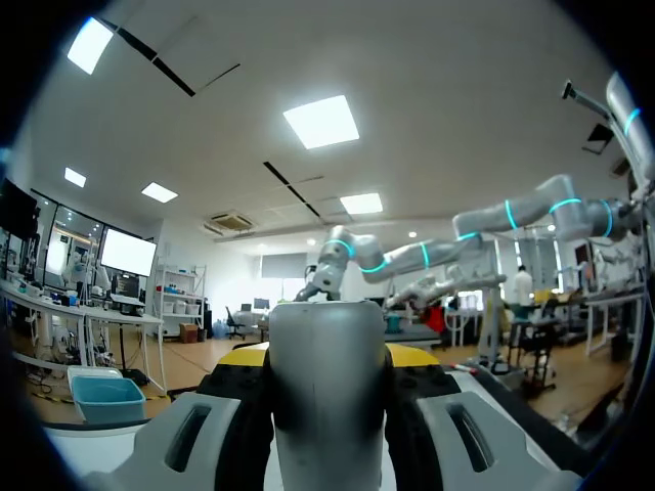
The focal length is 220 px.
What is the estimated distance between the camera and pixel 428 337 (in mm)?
1472

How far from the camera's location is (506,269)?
383.2 cm

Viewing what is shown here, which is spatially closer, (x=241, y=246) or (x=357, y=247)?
(x=357, y=247)

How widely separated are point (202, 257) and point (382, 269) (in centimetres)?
511.5

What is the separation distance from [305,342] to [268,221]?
443.5cm

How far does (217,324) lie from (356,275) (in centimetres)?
358.0

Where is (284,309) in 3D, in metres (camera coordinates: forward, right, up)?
(0.082, -0.019, -0.022)

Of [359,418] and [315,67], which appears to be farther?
[315,67]

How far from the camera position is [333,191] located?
3.166 meters

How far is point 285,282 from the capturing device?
5355 mm

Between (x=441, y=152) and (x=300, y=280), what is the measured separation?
13.790 ft

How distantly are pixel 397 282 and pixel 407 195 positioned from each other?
2183 millimetres

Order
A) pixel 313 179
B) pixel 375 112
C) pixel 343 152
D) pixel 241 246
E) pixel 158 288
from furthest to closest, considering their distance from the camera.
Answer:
pixel 241 246
pixel 158 288
pixel 313 179
pixel 343 152
pixel 375 112

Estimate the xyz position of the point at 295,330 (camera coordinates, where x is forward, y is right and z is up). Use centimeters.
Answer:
(7.6, -1.4, -2.9)

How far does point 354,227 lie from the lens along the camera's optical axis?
427.9 cm

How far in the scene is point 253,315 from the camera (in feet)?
16.614

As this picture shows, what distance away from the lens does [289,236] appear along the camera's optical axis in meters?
4.707

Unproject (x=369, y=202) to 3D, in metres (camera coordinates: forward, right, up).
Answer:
(3.387, 0.596, 0.823)

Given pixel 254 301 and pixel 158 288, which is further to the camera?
pixel 254 301

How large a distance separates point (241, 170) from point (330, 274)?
253.4 centimetres

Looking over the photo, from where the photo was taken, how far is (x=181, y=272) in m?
3.829

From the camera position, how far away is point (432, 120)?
1.676 meters

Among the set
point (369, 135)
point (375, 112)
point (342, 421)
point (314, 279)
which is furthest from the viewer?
point (369, 135)
